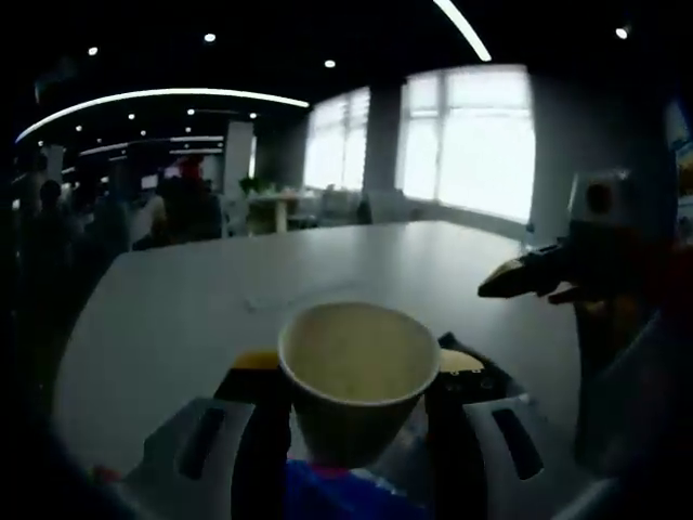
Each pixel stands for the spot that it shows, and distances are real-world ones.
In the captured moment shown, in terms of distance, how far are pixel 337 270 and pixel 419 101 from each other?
280.2 centimetres

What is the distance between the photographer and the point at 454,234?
1445 mm

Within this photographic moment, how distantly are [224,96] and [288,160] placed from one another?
2.211 m

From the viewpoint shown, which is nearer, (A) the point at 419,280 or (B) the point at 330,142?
(A) the point at 419,280

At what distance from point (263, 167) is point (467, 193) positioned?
5.375 meters

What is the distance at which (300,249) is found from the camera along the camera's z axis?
822mm

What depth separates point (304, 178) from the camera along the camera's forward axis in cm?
449.2

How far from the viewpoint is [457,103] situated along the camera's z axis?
204.9 centimetres

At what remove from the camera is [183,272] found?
0.518m

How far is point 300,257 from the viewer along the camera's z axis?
74.0 centimetres

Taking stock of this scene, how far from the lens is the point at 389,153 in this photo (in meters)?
2.911

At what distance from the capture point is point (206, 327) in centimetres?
32.9

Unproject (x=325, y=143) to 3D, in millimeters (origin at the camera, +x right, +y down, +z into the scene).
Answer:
(-566, -2053, 3893)

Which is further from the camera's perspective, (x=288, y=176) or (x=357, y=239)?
(x=288, y=176)

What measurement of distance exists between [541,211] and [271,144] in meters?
6.040

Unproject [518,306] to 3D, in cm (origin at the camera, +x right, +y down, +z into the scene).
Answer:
(43.6, 13.9, 49.4)

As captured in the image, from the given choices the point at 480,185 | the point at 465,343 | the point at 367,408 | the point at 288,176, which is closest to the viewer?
the point at 367,408

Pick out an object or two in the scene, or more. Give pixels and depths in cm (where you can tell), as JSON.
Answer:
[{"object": "white paper cup", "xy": [358, 379], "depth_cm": 11.6}, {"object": "blue packet", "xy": [325, 482]}]
